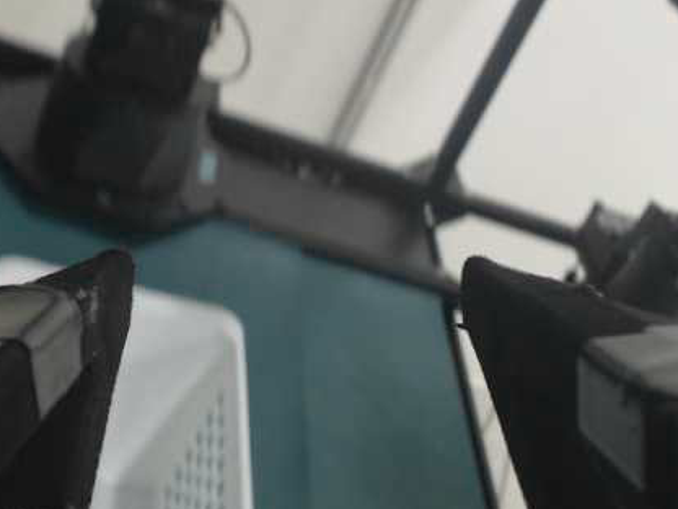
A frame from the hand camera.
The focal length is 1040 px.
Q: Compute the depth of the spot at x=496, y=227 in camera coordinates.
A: 108.9 cm.
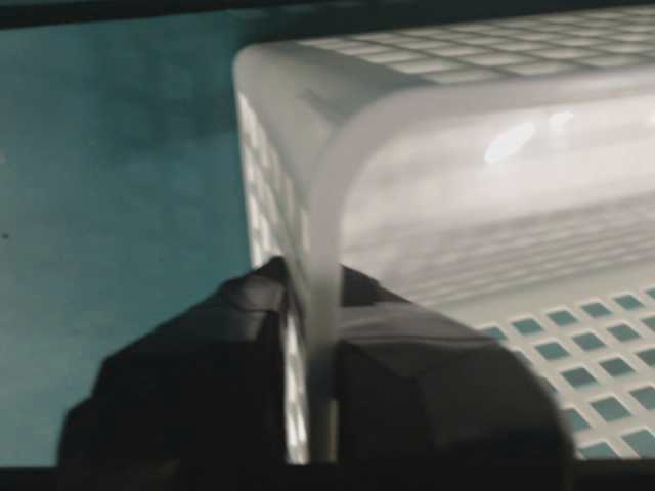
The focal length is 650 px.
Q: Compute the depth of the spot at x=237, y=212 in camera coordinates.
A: 22.2 cm.
